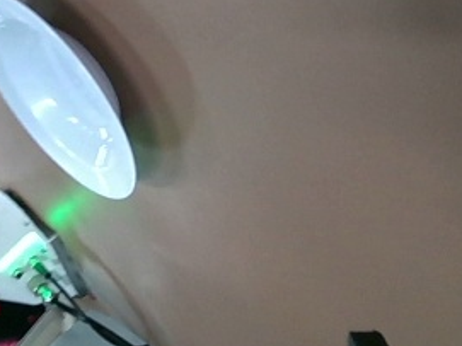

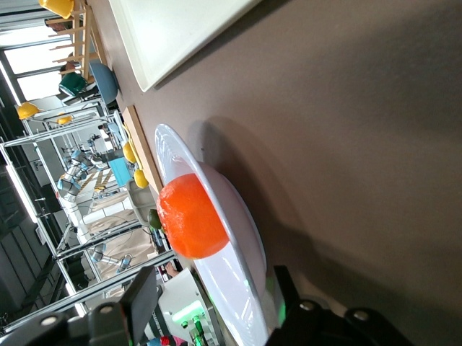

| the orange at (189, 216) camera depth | 207 mm |
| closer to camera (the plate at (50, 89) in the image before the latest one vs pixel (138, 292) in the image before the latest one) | the plate at (50, 89) in the image before the latest one |
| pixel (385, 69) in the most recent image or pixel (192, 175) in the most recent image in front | pixel (385, 69) in the most recent image |
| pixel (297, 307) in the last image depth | 110 mm |
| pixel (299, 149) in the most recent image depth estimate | 128 mm |
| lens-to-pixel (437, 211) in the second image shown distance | 78 mm |
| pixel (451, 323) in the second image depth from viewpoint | 87 mm |
